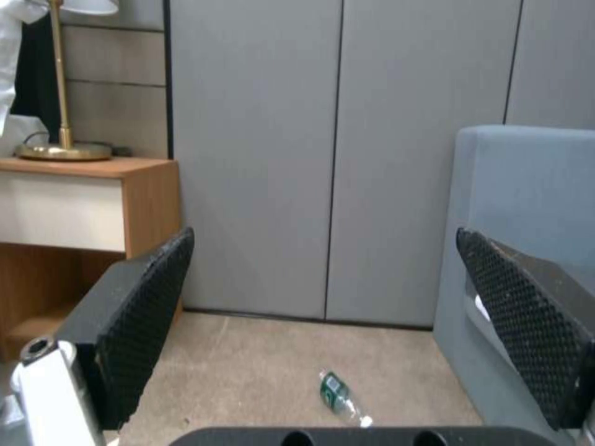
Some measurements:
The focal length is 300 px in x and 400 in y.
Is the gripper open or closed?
It's open.
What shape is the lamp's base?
Round.
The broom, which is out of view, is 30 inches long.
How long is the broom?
30 inches.
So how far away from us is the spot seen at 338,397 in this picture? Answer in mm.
732 millimeters
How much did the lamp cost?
The photo doesn't show what the lamp cost, so I can't tell.
